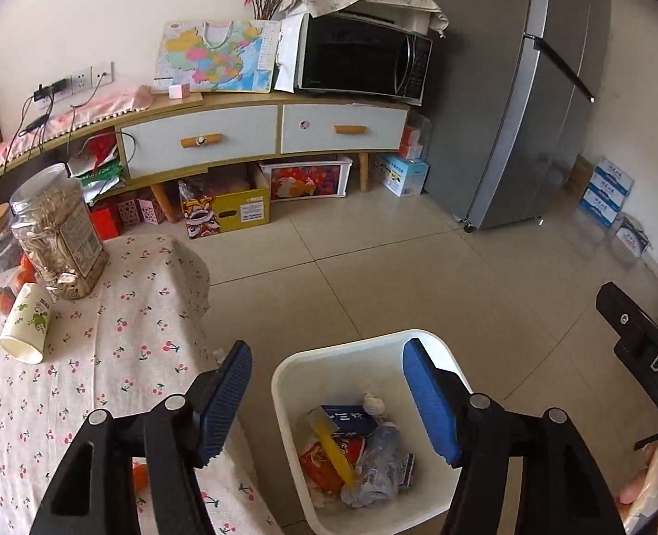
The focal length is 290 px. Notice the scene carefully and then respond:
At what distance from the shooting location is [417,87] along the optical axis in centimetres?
82.2

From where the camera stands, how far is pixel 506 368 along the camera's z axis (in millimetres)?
613

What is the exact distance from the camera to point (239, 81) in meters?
0.764

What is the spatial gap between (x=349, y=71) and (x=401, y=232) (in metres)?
0.571

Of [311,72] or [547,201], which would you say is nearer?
[311,72]

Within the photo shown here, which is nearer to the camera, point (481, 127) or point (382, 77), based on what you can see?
point (382, 77)

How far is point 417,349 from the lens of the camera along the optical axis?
0.328 ft

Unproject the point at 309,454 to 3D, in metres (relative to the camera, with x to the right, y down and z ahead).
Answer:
(-0.032, 0.307, 0.398)

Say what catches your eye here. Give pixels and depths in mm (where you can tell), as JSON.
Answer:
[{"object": "microwave", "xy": [361, 57], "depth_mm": 689}, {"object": "paper cup", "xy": [27, 322]}, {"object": "yellow wrapper", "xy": [336, 453], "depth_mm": 368}, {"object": "white trash bin", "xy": [445, 362]}, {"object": "TV cabinet", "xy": [250, 129], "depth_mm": 760}, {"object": "blue box", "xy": [350, 420], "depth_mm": 418}]

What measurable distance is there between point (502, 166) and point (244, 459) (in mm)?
1047

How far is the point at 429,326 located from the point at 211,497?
64.8 cm

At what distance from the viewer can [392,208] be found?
1.093m

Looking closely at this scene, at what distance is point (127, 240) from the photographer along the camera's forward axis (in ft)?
1.105

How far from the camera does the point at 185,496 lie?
0.038 meters

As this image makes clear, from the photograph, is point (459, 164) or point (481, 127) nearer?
point (481, 127)

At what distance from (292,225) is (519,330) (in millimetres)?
800

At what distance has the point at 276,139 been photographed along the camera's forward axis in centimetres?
81.9

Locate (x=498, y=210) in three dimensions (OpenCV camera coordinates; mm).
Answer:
(671, -228, 975)
